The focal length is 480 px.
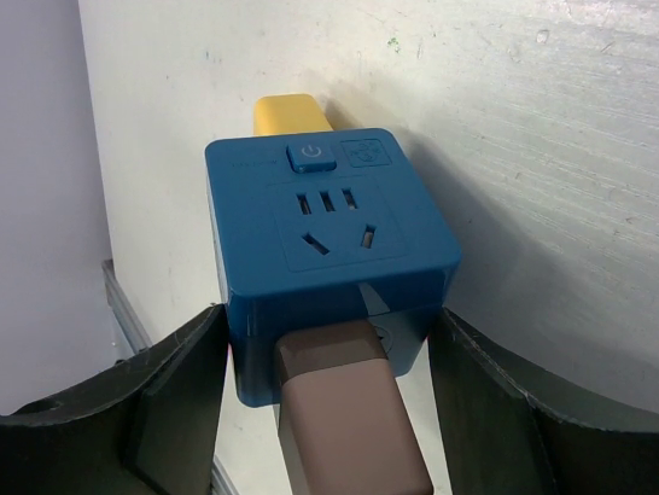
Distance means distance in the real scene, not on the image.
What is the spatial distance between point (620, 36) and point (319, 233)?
3.18 inches

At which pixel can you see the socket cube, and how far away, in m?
(326, 248), 0.116 m

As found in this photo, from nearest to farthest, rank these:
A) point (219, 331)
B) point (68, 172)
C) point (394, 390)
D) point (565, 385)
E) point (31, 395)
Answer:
point (565, 385) < point (394, 390) < point (219, 331) < point (68, 172) < point (31, 395)

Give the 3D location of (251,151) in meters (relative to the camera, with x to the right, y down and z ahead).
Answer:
(-0.022, -0.028, 0.138)

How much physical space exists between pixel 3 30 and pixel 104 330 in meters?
0.438

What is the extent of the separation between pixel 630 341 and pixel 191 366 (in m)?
0.105

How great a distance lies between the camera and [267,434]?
32.3cm

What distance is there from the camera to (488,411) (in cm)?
8.9

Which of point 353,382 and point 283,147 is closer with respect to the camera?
point 353,382

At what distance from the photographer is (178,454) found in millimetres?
97

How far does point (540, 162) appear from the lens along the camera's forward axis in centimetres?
12.5

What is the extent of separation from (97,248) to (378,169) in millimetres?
662

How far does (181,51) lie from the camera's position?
0.311 m

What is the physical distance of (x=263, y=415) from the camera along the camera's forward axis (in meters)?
0.323

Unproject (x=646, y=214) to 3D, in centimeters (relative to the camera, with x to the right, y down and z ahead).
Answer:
(7.2, -0.8, 10.6)

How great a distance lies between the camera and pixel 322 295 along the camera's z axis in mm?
111

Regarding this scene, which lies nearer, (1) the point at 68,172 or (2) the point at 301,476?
(2) the point at 301,476

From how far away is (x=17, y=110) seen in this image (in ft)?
1.864
